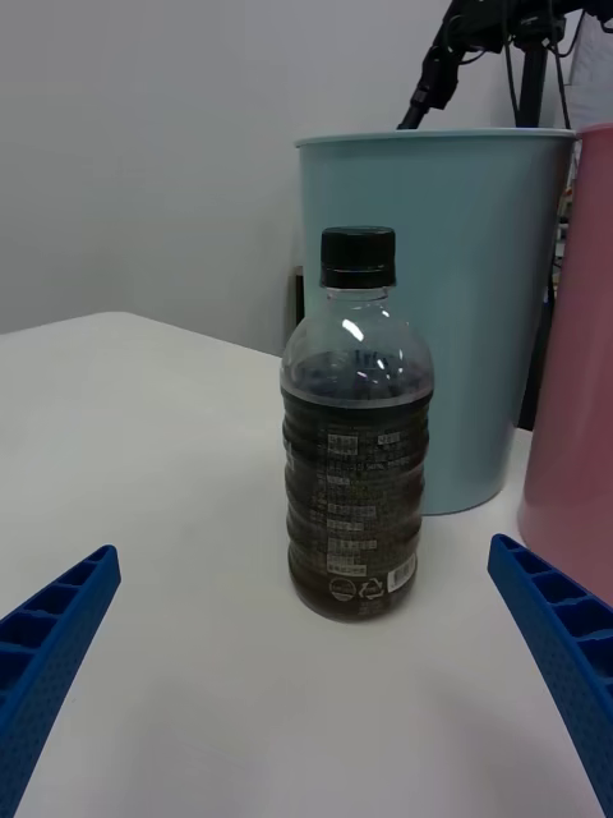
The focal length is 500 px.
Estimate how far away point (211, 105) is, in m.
1.437
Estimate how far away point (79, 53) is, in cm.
114.8
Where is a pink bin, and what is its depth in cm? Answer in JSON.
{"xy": [567, 506], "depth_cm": 25.8}
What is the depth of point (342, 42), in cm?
173.8
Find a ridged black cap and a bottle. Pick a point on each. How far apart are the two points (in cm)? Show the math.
Ridged black cap: at (344, 257), depth ≈ 19.4 cm
Bottle: at (356, 396), depth ≈ 19.7 cm
Gap in the image plane ≈ 5.4 cm
Depth gap = 19.7 - 19.4 = 0.3 cm
Total distance = √(gap in the image plane² + depth gap²) = √(5.4² + 0.3²) = 5.4 cm
